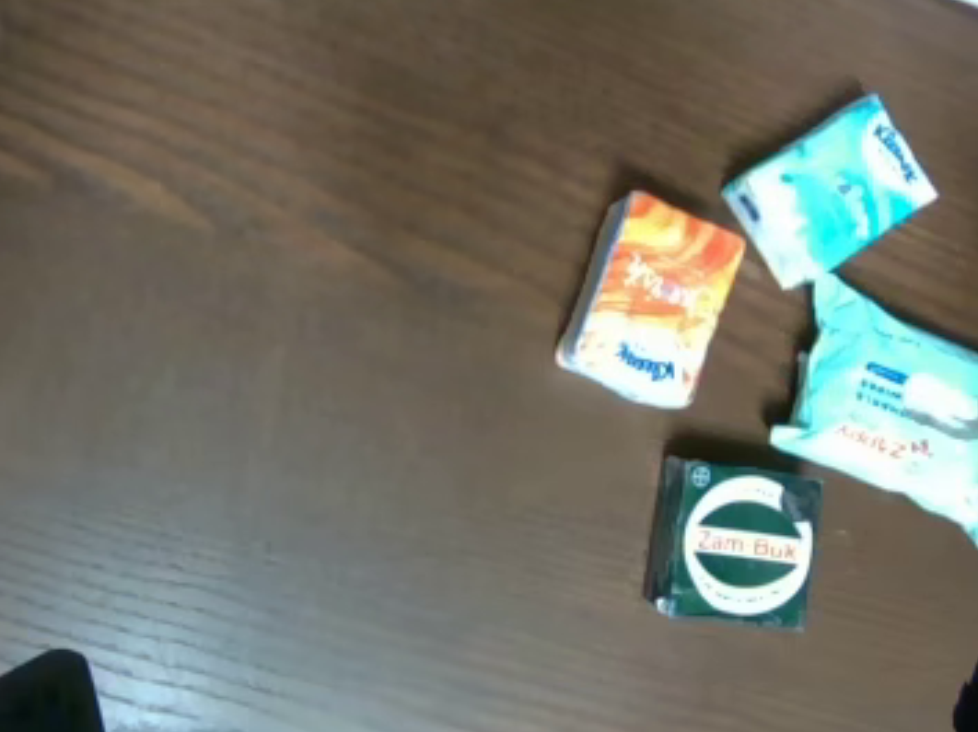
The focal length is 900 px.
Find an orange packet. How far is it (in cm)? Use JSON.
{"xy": [664, 269], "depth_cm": 35.1}
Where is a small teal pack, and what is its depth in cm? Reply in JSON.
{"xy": [819, 203], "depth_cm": 36.7}
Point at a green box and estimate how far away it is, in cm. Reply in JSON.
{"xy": [739, 512], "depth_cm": 35.9}
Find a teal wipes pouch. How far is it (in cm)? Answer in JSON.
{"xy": [921, 415], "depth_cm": 37.0}
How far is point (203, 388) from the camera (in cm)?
34.0
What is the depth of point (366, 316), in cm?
35.4
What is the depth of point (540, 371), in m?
0.368
